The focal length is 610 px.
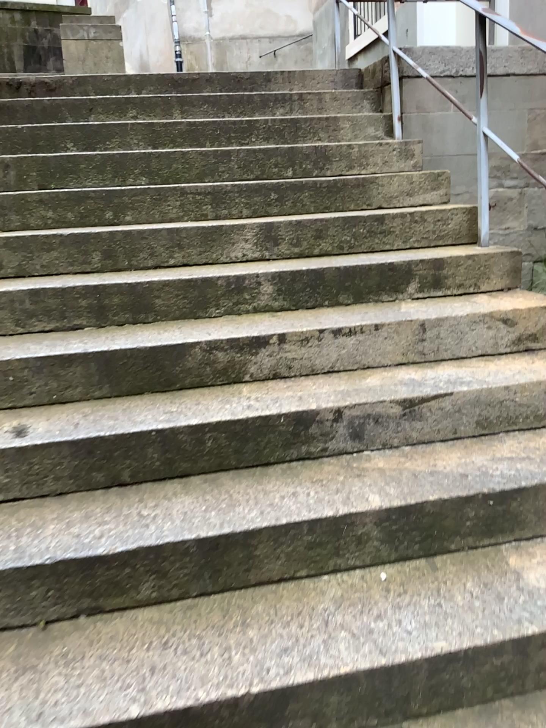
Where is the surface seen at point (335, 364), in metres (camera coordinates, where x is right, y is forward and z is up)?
(0.22, 2.09, -0.03)

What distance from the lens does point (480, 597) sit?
1.45m

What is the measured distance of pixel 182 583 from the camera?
1.49m

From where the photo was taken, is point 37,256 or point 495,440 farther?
point 37,256

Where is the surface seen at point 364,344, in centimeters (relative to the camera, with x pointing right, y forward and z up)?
(32, 212, 4)

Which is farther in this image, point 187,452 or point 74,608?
point 187,452

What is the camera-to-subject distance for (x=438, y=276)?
8.13 ft

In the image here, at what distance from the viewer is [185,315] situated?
2.25 m

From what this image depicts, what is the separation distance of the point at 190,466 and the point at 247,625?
50 centimetres

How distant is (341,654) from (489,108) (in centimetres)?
341

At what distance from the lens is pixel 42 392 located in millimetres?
1896

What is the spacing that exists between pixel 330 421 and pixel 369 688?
73cm

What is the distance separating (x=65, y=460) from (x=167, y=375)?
445 mm

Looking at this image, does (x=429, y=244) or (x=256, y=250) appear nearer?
(x=256, y=250)

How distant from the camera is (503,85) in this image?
11.9 ft

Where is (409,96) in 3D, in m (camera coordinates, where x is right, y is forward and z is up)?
(0.80, 3.53, 1.50)

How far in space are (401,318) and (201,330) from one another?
693 mm

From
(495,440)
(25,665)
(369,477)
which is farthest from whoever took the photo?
(495,440)

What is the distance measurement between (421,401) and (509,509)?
15.9 inches

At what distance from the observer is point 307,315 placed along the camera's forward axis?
215cm

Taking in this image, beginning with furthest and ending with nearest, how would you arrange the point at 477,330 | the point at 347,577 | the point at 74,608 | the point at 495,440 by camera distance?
the point at 477,330, the point at 495,440, the point at 347,577, the point at 74,608

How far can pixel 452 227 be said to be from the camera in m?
2.82

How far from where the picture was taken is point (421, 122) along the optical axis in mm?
3545
